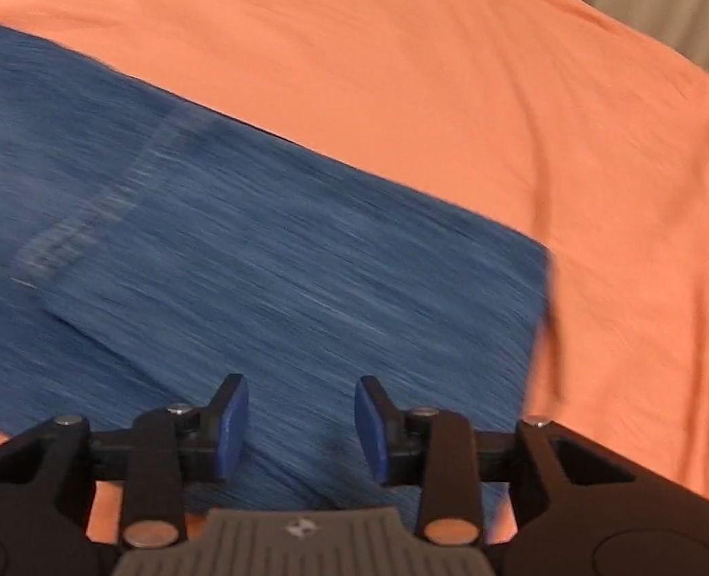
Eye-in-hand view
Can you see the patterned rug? No.
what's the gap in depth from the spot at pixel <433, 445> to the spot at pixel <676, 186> 12.7 inches.
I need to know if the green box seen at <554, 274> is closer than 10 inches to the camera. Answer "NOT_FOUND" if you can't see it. NOT_FOUND
